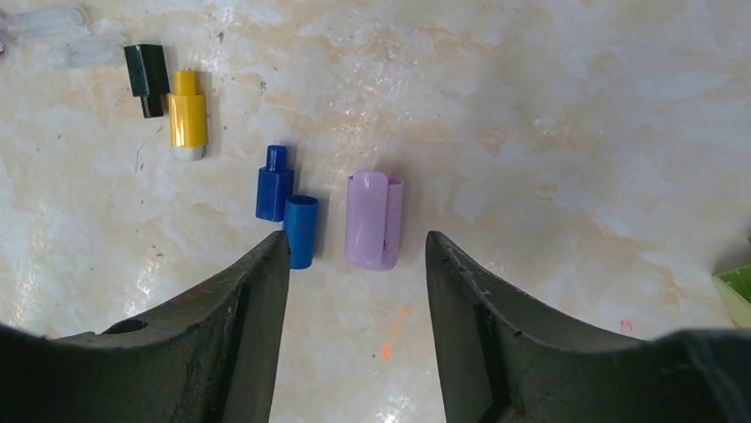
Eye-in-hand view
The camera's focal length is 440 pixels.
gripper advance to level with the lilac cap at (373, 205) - 29 mm
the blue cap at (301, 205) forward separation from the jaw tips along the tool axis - 36 mm
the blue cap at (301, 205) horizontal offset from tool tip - Left: 26 mm
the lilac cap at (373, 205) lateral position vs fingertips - Right: 6 mm
